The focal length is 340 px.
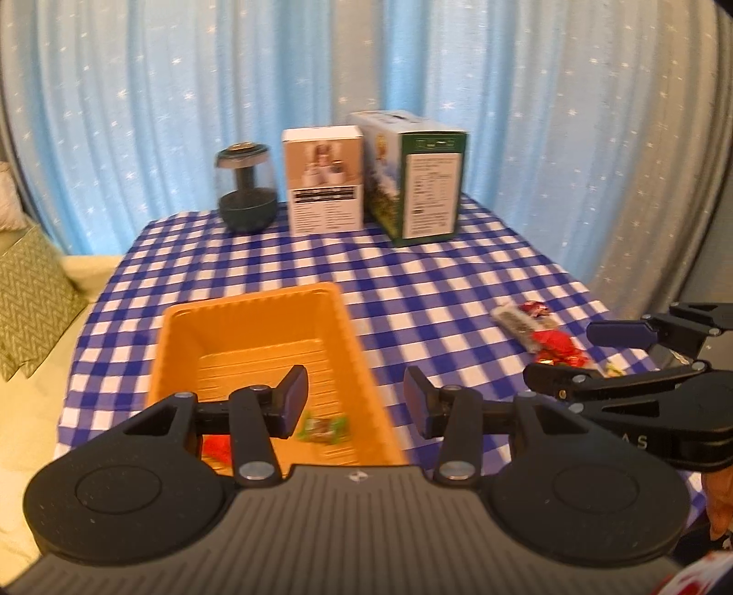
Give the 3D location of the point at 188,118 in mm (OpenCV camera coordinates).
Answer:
(-459, -467, 766)

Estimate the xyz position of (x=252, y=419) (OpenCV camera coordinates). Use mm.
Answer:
(-27, 33, 80)

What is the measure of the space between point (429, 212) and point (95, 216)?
1.144m

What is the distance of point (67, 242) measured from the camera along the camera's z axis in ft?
3.246

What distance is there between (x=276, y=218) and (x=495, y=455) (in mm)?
593

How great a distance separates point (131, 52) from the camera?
618mm

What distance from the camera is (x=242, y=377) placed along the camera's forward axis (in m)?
0.371

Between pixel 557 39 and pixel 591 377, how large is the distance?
0.905 m

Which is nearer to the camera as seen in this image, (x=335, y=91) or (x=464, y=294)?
(x=464, y=294)

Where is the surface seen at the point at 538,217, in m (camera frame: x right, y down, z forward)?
(0.538, -0.218, 0.908)

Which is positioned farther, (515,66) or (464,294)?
(515,66)

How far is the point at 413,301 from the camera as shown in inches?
18.81

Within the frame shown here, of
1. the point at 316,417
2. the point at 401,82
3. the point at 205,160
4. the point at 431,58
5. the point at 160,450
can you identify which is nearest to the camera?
the point at 160,450

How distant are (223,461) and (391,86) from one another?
0.859m

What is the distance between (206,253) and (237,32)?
56.2cm

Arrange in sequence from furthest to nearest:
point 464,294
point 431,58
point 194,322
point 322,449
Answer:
point 431,58 → point 464,294 → point 194,322 → point 322,449

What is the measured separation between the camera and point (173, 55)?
64.6cm

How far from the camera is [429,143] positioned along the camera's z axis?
49.4 centimetres

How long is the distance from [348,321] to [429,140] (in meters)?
0.320

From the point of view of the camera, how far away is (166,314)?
35.6 centimetres

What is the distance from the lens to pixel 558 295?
0.489 m

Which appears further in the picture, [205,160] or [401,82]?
[205,160]

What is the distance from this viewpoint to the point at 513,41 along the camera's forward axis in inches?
25.10
